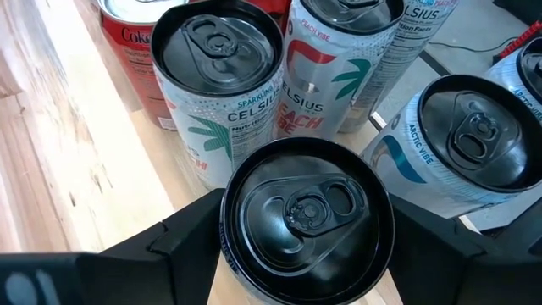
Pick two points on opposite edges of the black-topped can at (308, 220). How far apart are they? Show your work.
Physical span ≈ 5.6 cm
Endpoints: (220, 220), (393, 220)
Span in pixels = 393 - 220 = 173 px
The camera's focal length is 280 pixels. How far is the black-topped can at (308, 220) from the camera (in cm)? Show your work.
Distance = focal length * physical span / span in pixels = 280 * 5.6 / 173 = 9.1 cm
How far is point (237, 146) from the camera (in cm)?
13.8
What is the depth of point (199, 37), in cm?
11.6
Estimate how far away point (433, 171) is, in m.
0.107
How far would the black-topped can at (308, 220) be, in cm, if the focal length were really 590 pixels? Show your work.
Distance = focal length * physical span / span in pixels = 590 * 5.6 / 173 = 19.1 cm
